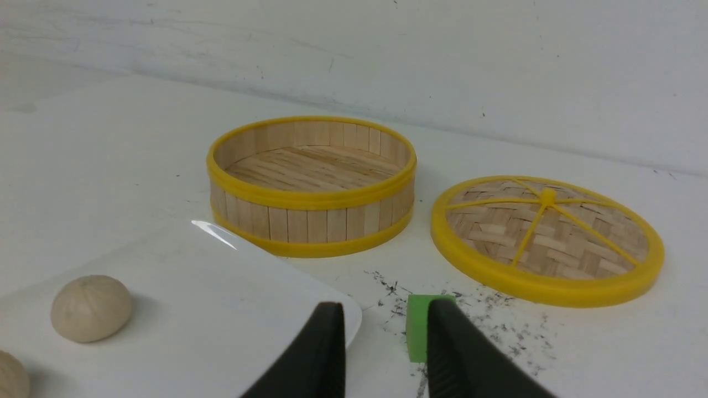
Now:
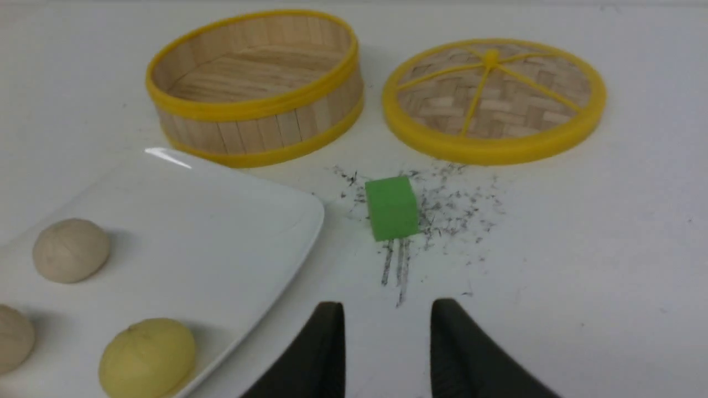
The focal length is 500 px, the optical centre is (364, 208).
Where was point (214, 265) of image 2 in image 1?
[234, 353]
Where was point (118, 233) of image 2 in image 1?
[143, 299]
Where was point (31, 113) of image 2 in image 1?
[87, 166]
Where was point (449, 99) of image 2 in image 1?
[501, 228]
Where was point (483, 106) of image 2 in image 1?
[537, 241]
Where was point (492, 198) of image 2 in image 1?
[541, 339]
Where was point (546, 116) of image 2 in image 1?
[603, 264]
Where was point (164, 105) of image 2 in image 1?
[221, 182]
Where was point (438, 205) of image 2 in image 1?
hidden
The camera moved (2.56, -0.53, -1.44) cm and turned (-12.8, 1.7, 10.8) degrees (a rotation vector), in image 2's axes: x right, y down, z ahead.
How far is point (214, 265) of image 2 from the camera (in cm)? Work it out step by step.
Match in image 1: (234, 353)
Lens distortion: small
With the camera's turn undone = (234, 353) rotated by (12.8, -1.7, -10.8) degrees = (242, 261)
Disparity in x = 242 - 214 = 28 px
Pixels from centre = 242 - 364 = -122 px
Depth = (focal length · move right - pixels from centre · move ahead) / disparity = (500 · 2.56 - (-122) · (-1.44)) / 28 = (1280 - 175.68) / 28 = 1104.32 / 28 = 39.4 cm
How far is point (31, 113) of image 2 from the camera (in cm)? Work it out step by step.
Match in image 1: (87, 166)
Lens distortion: small
With the camera's turn undone = (87, 166) rotated by (12.8, -1.7, -10.8) degrees = (44, 107)
Disparity in x = 44 - 31 = 13 px
Pixels from centre = 44 - 364 = -320 px
Depth = (focal length · move right - pixels from centre · move ahead) / disparity = (500 · 2.56 - (-320) · (-1.44)) / 13 = (1280 - 460.8) / 13 = 819.2 / 13 = 63.0 cm
